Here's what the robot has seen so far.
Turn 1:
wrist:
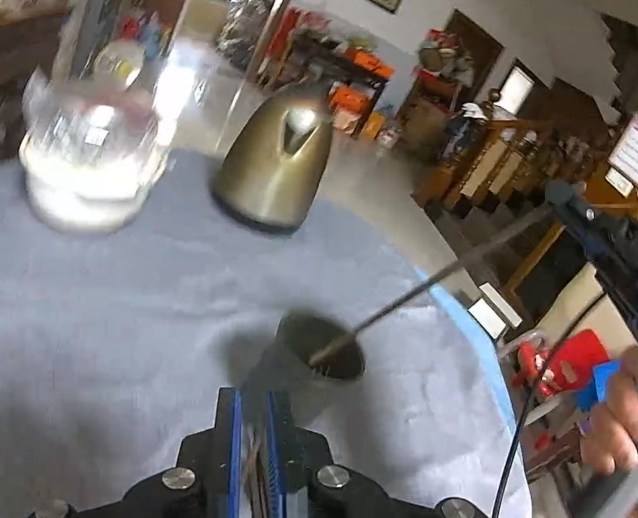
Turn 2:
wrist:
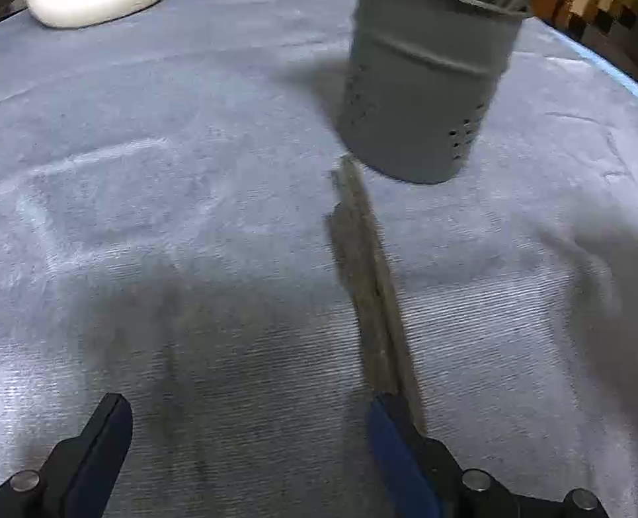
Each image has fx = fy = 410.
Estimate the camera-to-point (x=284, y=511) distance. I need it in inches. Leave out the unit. 4.3
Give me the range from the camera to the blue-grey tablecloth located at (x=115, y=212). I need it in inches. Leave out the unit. 6.5
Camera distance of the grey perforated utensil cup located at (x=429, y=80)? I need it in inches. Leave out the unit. 6.0
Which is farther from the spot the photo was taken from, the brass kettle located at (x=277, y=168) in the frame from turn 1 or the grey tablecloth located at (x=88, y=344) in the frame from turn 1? brass kettle
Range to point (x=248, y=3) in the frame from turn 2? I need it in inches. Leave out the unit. 12.9
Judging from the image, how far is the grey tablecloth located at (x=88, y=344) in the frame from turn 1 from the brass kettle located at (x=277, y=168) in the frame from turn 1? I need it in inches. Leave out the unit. 13.7
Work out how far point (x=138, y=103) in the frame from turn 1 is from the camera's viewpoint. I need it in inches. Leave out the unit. 15.5
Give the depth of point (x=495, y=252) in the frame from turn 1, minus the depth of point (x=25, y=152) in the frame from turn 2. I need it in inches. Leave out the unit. 103.8
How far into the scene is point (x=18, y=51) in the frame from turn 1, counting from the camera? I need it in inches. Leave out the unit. 18.5
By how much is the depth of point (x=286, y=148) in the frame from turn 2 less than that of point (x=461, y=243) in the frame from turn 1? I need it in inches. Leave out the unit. 107.5
